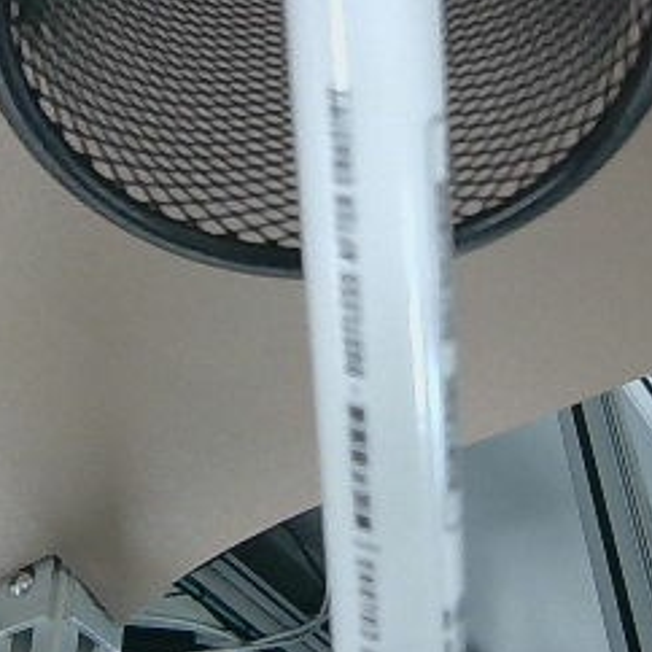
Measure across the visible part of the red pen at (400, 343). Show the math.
Physical size ~ 1.3 cm
Edges: (311, 349), (451, 341)
Size in the image = sqrt((451 - 311)**2 + (349 - 341)**2) = 140 px
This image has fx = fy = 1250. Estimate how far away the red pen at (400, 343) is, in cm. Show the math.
Distance from the camera = focal length * physical size / size in the image = 1250 * 1.3 / 140 = 11.6 cm
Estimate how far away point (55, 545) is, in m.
0.407
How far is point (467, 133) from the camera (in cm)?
20.1
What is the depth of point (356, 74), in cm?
10.2
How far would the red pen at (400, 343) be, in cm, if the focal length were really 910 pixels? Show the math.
Distance from the camera = focal length * physical size / size in the image = 910 * 1.3 / 140 = 8.4 cm
